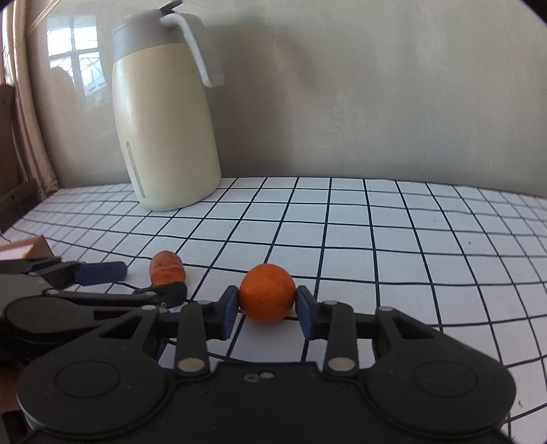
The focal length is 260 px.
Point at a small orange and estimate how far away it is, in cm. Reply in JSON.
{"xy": [268, 289], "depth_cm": 13.4}
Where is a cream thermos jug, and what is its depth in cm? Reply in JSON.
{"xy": [166, 57], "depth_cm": 23.2}
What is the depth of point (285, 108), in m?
0.348
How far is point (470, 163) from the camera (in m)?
0.301
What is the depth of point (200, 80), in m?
0.280
